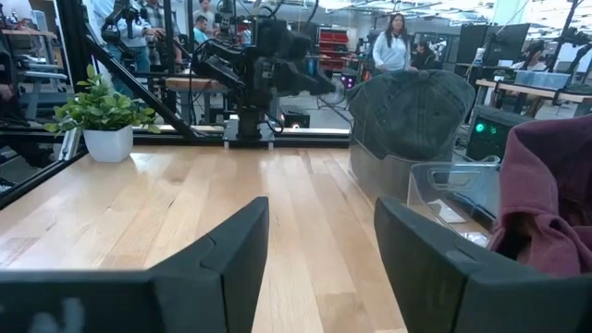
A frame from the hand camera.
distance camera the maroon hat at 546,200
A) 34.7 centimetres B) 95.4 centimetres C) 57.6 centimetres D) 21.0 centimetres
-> D) 21.0 centimetres
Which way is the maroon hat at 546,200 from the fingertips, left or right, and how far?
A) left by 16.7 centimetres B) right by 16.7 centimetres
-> B) right by 16.7 centimetres
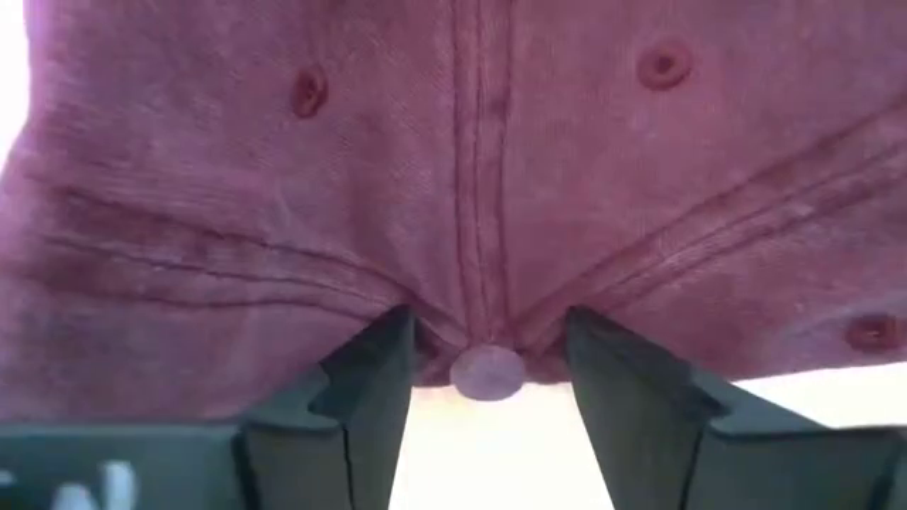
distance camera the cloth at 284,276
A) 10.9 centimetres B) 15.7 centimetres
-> A) 10.9 centimetres
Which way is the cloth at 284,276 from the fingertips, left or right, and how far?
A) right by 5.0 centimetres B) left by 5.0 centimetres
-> B) left by 5.0 centimetres
